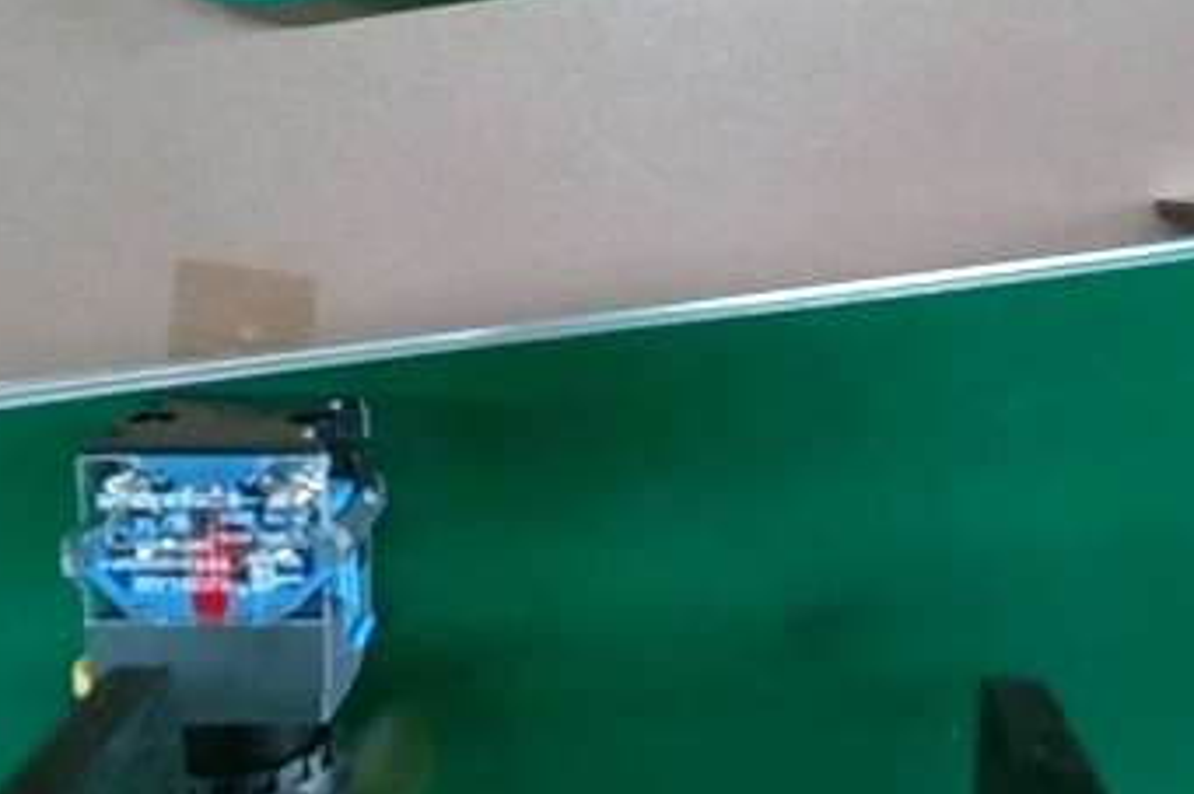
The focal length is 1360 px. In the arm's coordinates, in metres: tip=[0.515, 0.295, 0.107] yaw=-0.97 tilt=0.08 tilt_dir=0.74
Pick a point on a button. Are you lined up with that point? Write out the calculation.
Button: pixel (215, 673)
Where the gripper would land: (611, 598)
Error right in the picture ≈ -0.048 m
Error up in the picture ≈ 0.003 m
Picture right, in the arm's axes = (cos(yaw), sin(yaw)) = (cos(-0.97), sin(-0.97)) = (0.565, -0.825)
Picture up, in the arm's axes = (-sin(yaw), cos(yaw)) = (0.825, 0.565)
Move = error right × picture right + error up × picture up = -0.048 × (0.565, -0.825) + 0.003 × (0.825, 0.565) = (-0.025, 0.041) m
New position = tip + move = (0.515, 0.295) + (-0.025, 0.041) = (0.490, 0.336) m
Distance to move = √((-0.025)² + 0.041²) = 0.048 m
Lined up (within 0.02 m)? 0.048 ≥ 0.02, so no
